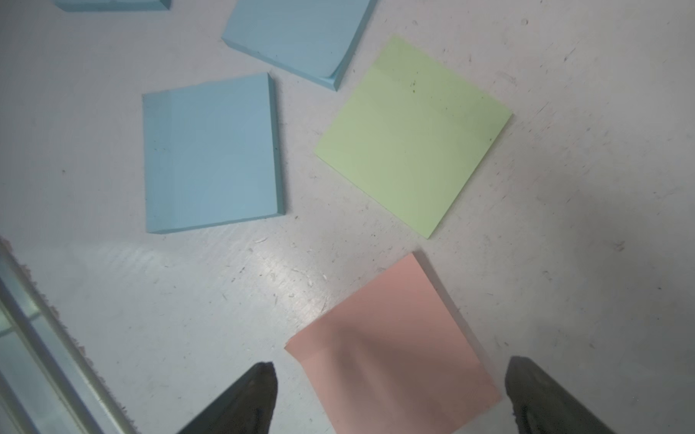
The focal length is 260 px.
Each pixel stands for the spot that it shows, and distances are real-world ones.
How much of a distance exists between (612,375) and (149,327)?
0.802ft

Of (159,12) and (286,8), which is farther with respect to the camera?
(159,12)

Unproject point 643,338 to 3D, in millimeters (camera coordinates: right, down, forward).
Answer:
(144, 55, 107)

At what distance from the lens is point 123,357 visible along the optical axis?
0.157m

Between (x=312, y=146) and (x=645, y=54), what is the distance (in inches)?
7.29

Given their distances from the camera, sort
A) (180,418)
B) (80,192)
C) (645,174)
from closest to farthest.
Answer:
(645,174)
(180,418)
(80,192)

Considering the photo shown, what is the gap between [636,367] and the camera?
0.107m

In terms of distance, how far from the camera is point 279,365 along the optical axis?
0.462ft

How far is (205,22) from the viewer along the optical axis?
0.585ft

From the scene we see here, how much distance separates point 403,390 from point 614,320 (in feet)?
0.359

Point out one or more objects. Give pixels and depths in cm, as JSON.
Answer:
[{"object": "scuffed white tabletop", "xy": [584, 221], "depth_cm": 11.9}, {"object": "thin salmon-pink paper square", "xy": [385, 321], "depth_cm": 12.9}]

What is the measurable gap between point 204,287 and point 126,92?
0.130m

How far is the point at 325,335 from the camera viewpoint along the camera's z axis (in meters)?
0.134

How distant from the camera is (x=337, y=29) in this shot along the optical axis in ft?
0.512

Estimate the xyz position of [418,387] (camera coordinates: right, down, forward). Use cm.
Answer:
(3.6, 8.1, 12.5)

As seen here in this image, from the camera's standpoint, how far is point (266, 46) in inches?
6.43

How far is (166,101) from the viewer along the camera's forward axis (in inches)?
6.64

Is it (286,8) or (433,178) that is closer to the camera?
(433,178)
